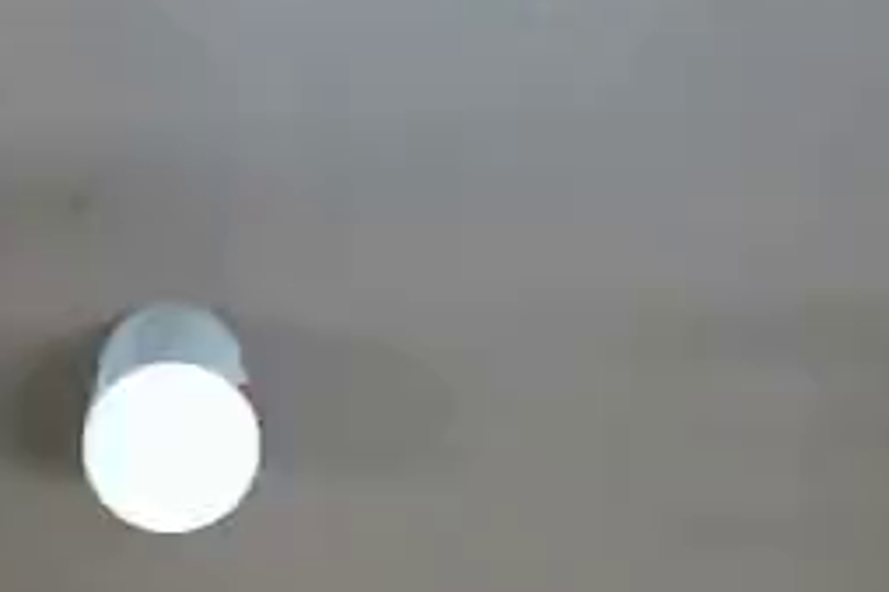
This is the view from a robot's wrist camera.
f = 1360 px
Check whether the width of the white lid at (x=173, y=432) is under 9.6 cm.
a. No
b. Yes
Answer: b
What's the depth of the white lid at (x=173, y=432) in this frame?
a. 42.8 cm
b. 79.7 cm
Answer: a
